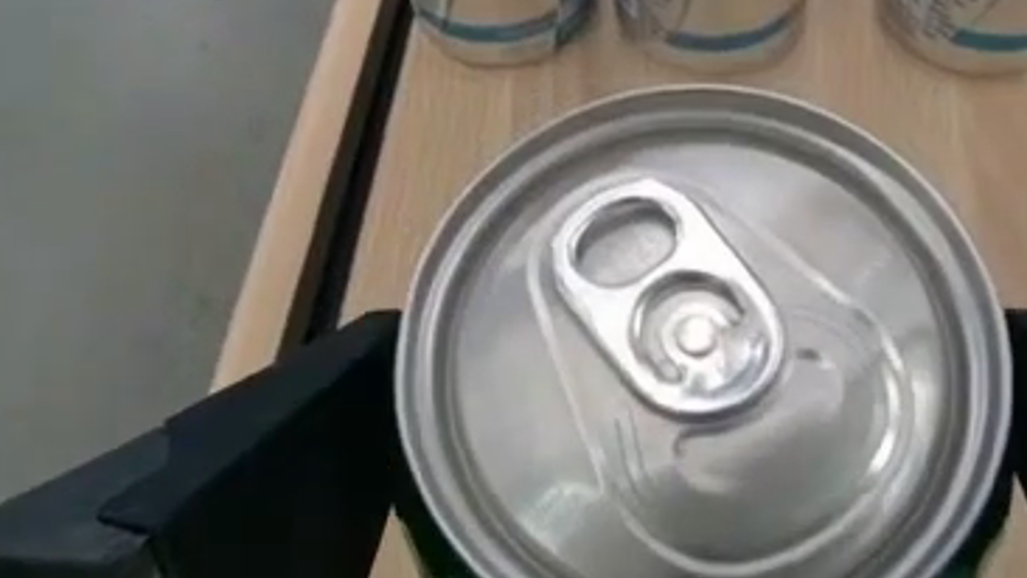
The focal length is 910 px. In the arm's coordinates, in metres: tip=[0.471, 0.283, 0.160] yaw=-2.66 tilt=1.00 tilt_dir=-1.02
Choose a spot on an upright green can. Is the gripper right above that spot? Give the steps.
Upright green can: at (702, 374)
Going straight down, the gripper lands at: (704, 359)
Gap right in the image: about 0.000 m
Gap up in the image: about -0.013 m
Image right, in the arm's axes = (cos(yaw), sin(yaw)) = (cos(-2.66), sin(-2.66)) = (-0.886, -0.463)
Image up, in the arm's axes = (-sin(yaw), cos(yaw)) = (0.463, -0.886)
Move = gap right * image right + gap up * image up = 0.000 * (-0.886, -0.463) + (-0.013) * (0.463, -0.886) = (-0.006, 0.012) m
New position = tip + move = (0.471, 0.283) + (-0.006, 0.012) = (0.465, 0.295) m
Distance to move = sqrt((-0.006)^2 + 0.012^2) = 0.013 m
Lined up (within 0.02 m)? 0.013 < 0.02, so yes
